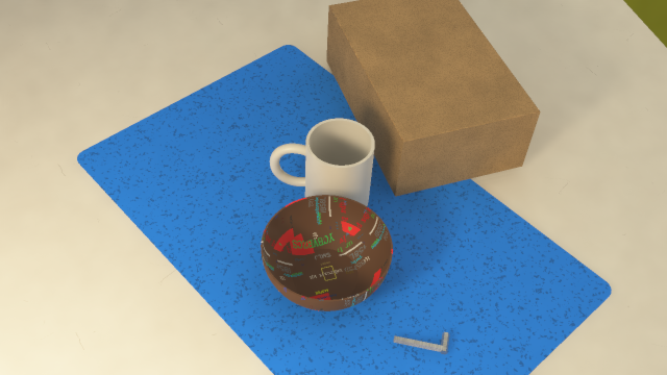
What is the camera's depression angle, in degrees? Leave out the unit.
49
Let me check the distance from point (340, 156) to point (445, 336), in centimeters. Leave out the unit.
22.2
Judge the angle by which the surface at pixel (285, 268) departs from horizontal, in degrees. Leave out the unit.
43
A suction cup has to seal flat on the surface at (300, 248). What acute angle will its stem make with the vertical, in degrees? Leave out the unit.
41
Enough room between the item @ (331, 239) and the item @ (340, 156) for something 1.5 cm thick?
no
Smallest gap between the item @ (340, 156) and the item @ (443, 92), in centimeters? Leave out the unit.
2.6
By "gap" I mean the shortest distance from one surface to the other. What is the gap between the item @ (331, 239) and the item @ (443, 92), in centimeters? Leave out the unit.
6.7
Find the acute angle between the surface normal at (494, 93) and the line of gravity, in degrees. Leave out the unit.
0
